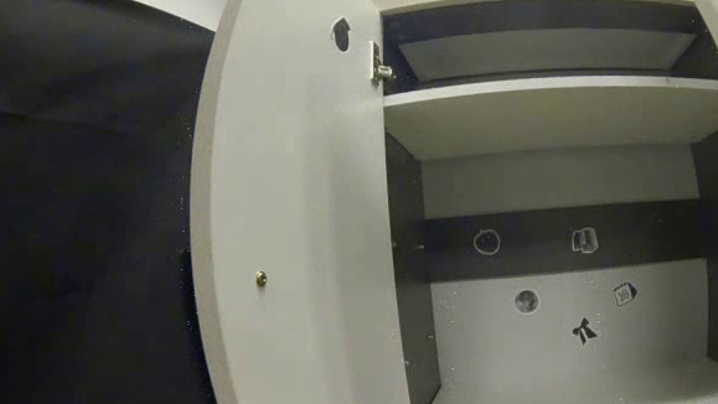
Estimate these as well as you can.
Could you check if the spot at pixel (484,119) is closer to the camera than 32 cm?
no

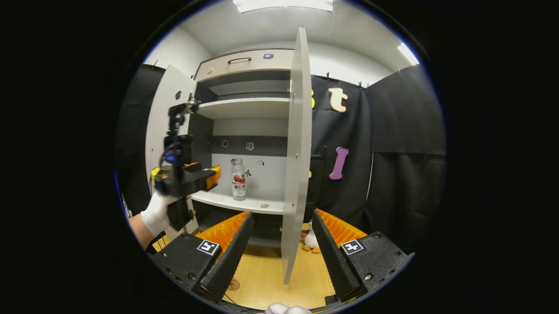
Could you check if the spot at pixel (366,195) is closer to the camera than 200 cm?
yes

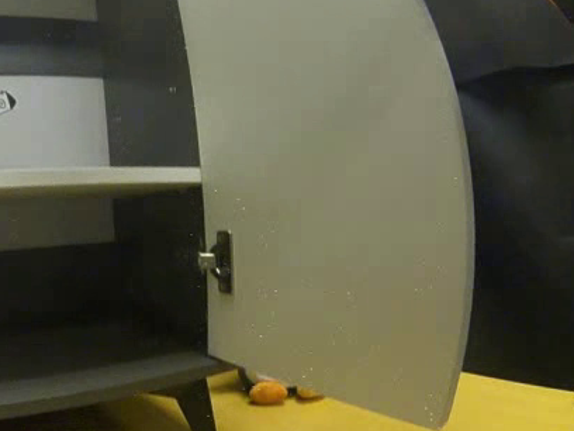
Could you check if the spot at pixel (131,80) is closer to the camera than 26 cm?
no

